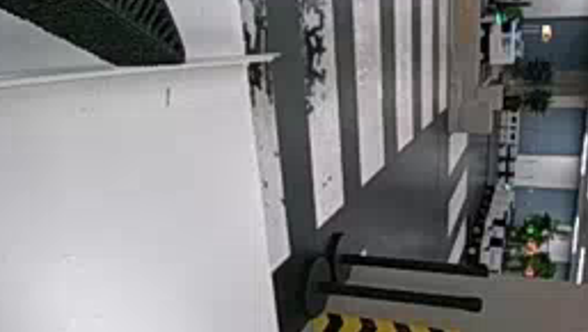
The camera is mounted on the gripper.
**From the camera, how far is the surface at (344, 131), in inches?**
About 117 in.

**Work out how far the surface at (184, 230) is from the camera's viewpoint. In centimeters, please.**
About 51 cm.

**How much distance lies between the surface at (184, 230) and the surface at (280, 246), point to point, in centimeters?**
About 181 cm.

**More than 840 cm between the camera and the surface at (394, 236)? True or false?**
False.

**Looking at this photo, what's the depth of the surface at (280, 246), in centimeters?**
About 230 cm.

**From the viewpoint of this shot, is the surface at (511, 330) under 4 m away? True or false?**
True.

